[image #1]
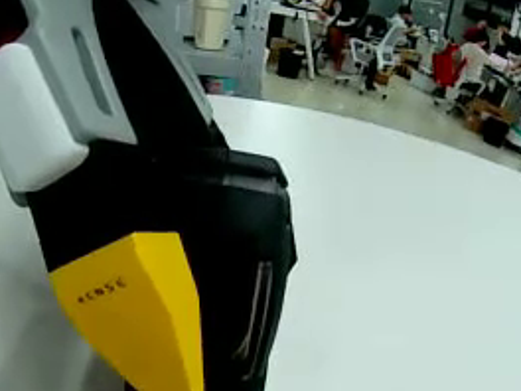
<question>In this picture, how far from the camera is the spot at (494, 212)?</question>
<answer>382 millimeters.</answer>
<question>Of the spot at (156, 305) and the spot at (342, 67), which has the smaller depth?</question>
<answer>The spot at (156, 305).</answer>
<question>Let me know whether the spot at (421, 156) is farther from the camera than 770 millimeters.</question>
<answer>Nope.</answer>
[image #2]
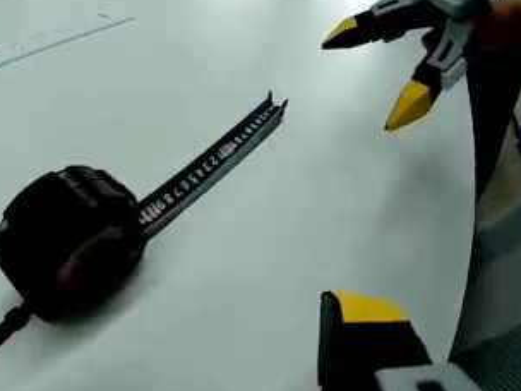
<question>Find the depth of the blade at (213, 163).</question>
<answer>312 millimeters.</answer>
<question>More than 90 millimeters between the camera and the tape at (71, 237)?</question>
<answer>Yep.</answer>
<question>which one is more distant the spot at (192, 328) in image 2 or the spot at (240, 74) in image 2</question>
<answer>The spot at (240, 74) in image 2.</answer>
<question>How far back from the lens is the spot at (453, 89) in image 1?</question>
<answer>4457 millimeters.</answer>
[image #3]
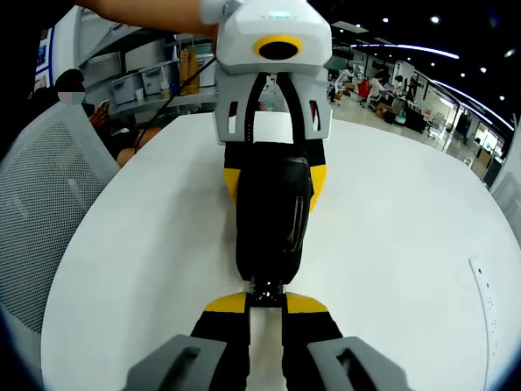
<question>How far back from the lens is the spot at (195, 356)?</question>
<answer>46 millimeters.</answer>
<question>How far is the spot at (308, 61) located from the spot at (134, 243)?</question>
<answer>220 millimeters.</answer>
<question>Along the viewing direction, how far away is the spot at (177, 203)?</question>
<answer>203 millimeters.</answer>
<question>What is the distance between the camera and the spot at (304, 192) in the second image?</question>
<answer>330 millimeters.</answer>
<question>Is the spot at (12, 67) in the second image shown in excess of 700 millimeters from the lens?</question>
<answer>Nope.</answer>
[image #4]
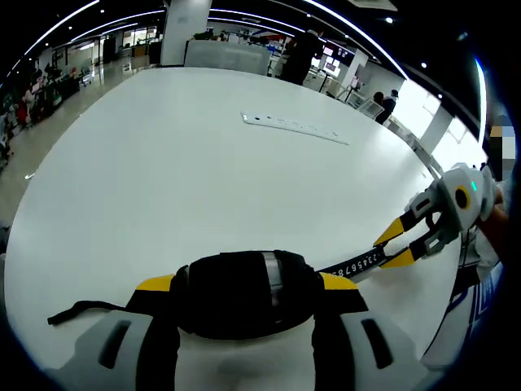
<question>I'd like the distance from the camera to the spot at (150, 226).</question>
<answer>149 millimeters.</answer>
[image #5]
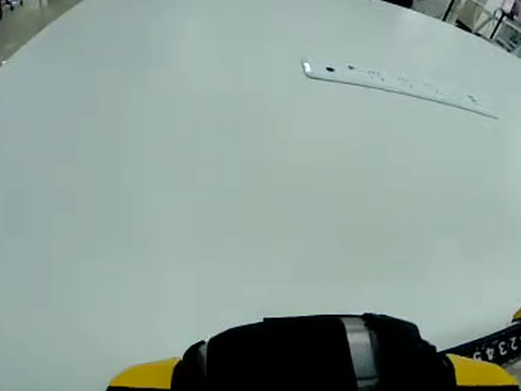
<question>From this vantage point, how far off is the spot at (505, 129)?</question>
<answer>335 millimeters.</answer>
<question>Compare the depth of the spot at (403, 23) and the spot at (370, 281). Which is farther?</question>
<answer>The spot at (403, 23).</answer>
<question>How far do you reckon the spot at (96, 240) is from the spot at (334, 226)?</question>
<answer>148 millimeters.</answer>
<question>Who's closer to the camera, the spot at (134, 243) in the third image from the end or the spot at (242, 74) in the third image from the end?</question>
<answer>The spot at (242, 74) in the third image from the end.</answer>
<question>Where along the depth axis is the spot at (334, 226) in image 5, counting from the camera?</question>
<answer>194 millimeters.</answer>
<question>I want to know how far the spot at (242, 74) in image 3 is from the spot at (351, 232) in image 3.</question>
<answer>179 millimeters.</answer>
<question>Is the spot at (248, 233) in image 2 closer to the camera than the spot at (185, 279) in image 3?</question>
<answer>Nope.</answer>
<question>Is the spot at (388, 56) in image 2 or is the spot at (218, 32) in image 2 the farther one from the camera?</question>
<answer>The spot at (388, 56) in image 2.</answer>
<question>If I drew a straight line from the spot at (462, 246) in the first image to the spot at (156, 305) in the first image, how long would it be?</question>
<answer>283 millimeters.</answer>
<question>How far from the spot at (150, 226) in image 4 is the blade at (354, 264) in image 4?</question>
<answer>217 millimeters.</answer>
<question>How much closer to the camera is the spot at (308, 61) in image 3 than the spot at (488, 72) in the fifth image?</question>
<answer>419 millimeters.</answer>
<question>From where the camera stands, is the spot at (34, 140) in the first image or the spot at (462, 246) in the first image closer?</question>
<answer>The spot at (34, 140) in the first image.</answer>
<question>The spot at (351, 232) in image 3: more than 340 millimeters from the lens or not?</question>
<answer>Nope.</answer>
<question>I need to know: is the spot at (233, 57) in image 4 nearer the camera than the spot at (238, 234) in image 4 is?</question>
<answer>Nope.</answer>
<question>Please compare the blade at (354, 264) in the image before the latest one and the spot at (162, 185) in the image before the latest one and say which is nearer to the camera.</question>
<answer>The blade at (354, 264) in the image before the latest one.</answer>
